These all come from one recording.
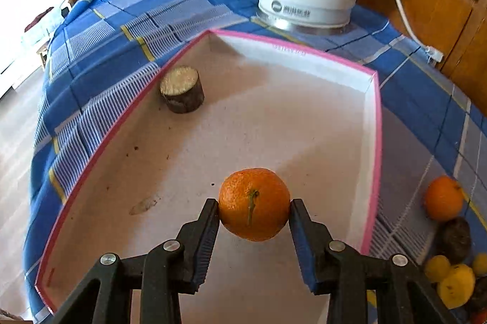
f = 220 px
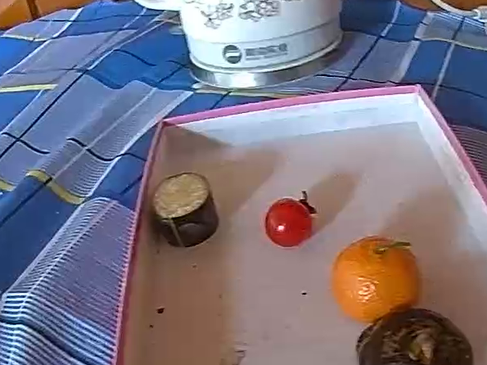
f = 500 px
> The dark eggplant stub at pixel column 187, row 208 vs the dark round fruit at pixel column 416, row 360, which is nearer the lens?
the dark round fruit
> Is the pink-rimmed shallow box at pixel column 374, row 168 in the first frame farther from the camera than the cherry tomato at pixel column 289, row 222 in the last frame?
no
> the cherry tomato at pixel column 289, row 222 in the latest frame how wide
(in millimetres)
29mm
